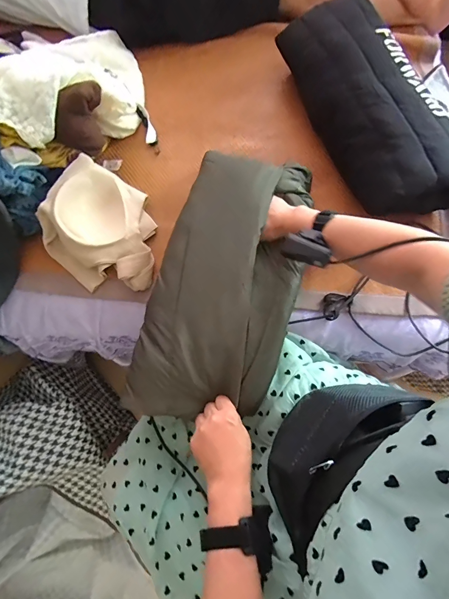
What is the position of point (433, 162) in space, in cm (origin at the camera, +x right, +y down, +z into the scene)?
(35.7, -23.4, 55.3)

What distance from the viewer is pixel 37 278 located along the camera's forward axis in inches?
24.39

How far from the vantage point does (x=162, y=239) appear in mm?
635

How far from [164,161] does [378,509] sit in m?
0.675

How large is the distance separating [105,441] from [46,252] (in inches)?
21.62

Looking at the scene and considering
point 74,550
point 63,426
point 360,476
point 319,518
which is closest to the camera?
point 360,476

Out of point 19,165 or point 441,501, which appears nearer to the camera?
point 441,501

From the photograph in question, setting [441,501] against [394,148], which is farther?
[394,148]

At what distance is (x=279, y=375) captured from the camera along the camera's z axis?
524 millimetres

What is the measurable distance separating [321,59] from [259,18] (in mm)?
236

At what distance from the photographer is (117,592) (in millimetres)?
858

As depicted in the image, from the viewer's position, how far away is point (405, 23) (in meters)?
0.791

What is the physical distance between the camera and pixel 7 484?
0.628m

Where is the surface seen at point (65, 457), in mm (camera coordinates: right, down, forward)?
(-341, 340, 694)

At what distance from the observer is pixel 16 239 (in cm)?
59.9

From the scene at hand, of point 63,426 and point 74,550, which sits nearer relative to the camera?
point 63,426

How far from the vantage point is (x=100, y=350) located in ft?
2.272

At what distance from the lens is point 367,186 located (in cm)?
59.7

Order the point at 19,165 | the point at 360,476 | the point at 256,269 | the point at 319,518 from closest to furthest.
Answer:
the point at 360,476, the point at 319,518, the point at 256,269, the point at 19,165

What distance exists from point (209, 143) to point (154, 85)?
0.195 meters

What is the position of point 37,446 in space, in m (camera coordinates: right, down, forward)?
(-0.394, 0.309, 0.679)

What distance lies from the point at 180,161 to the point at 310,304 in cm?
40.2

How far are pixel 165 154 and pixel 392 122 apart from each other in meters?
0.436
